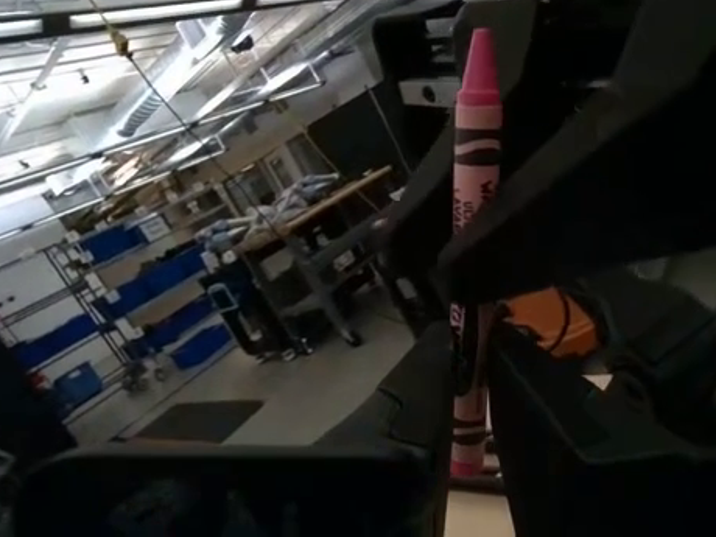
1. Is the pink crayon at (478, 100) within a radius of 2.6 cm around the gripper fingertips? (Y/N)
N
